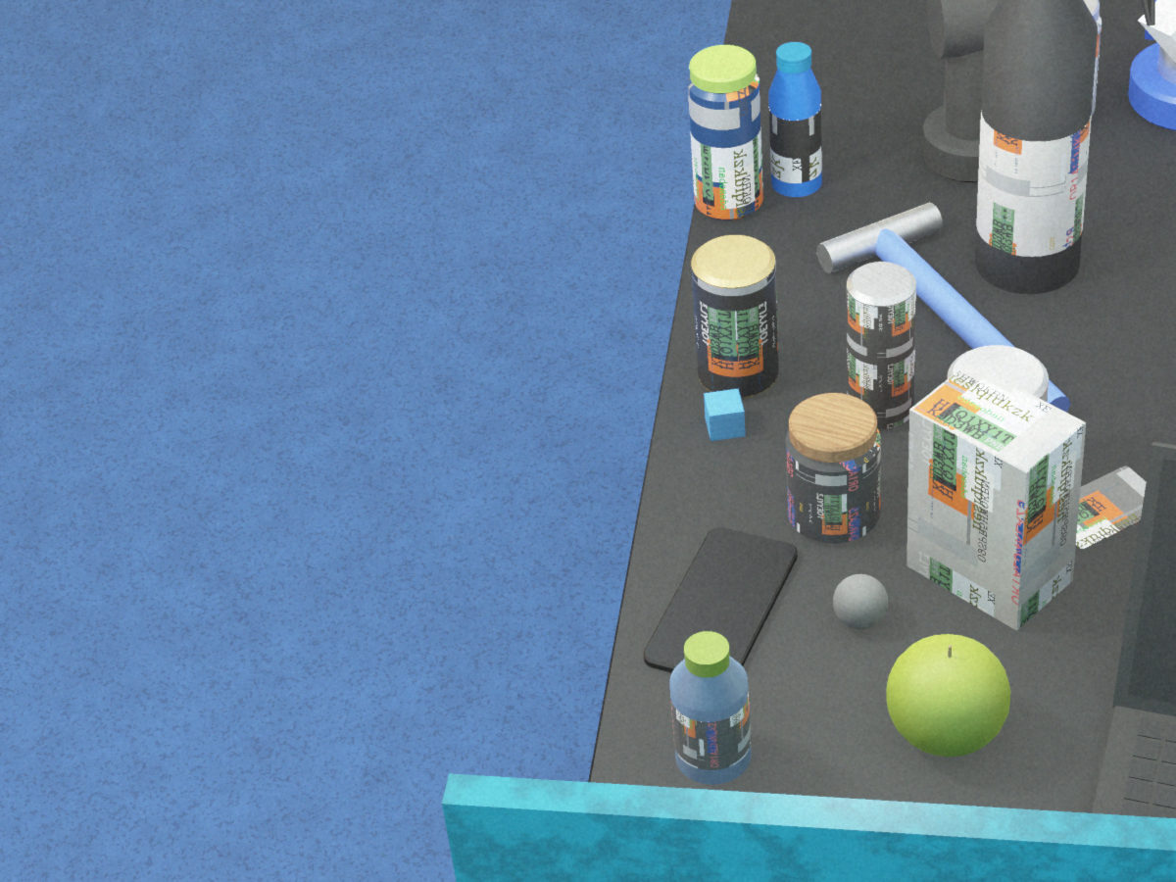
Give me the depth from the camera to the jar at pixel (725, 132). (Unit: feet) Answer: 6.7 ft.
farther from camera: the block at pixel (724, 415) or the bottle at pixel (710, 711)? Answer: The block.
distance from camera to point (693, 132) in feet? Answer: 6.8 ft.
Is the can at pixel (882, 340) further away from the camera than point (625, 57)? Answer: No.
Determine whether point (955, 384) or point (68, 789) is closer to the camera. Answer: Point (955, 384).
